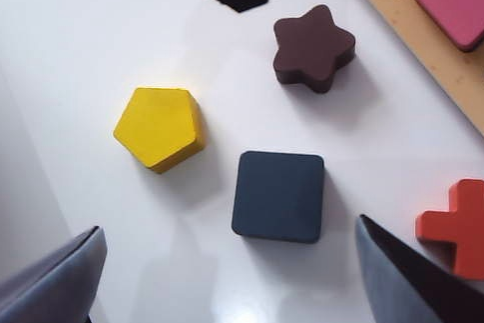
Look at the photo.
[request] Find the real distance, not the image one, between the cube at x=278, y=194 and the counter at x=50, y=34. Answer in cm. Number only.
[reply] 14.0
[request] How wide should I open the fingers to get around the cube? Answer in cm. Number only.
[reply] 3.3
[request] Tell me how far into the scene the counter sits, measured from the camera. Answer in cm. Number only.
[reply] 22.0
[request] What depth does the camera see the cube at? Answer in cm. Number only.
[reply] 16.9
